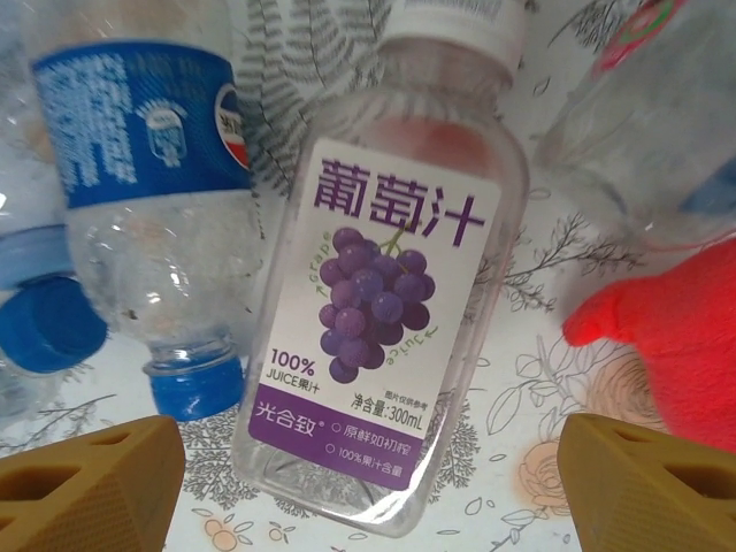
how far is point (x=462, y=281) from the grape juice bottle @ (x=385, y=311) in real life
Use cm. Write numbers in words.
Two centimetres.
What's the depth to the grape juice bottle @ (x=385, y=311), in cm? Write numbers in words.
Thirteen centimetres.
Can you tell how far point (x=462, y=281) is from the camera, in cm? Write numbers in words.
Twelve centimetres.
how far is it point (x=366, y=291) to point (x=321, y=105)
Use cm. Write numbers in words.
Eight centimetres.
